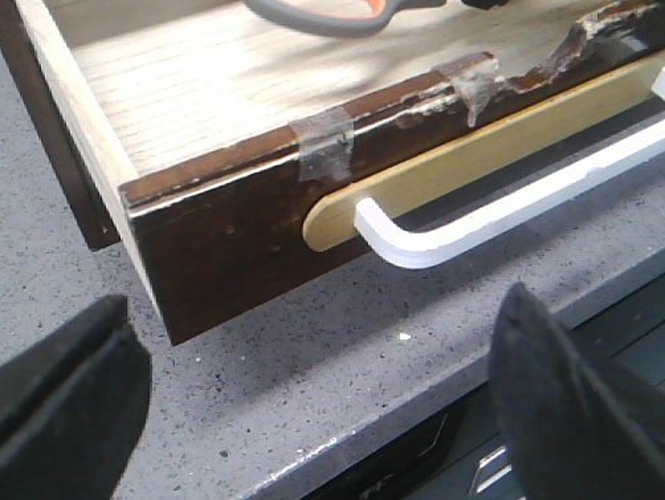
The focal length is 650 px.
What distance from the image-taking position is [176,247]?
20.6cm

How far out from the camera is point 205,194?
19.6cm

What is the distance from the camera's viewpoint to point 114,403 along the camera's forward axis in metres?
0.097

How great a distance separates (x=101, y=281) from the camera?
39.5cm

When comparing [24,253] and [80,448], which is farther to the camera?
[24,253]

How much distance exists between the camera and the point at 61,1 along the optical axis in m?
0.358

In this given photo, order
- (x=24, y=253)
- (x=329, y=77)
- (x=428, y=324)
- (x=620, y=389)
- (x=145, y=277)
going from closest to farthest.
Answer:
(x=620, y=389)
(x=145, y=277)
(x=329, y=77)
(x=428, y=324)
(x=24, y=253)

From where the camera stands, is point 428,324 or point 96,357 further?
point 428,324

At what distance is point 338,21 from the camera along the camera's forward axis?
268mm

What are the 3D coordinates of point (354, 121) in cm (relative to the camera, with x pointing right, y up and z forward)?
(0.7, 4.1, 20.7)

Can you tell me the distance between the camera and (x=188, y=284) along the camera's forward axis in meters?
0.222

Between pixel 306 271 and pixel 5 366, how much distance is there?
6.73 inches

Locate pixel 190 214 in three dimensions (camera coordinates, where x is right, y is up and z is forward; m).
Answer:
(-0.044, 0.011, 0.199)

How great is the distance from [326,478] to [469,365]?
96mm

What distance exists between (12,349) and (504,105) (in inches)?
11.57

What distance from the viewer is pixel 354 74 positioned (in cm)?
32.3

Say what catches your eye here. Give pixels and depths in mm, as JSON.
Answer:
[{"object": "white handle", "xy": [535, 188], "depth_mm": 238}, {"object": "drawer", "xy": [229, 239], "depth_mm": 215}]

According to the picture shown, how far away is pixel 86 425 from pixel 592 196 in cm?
39.8
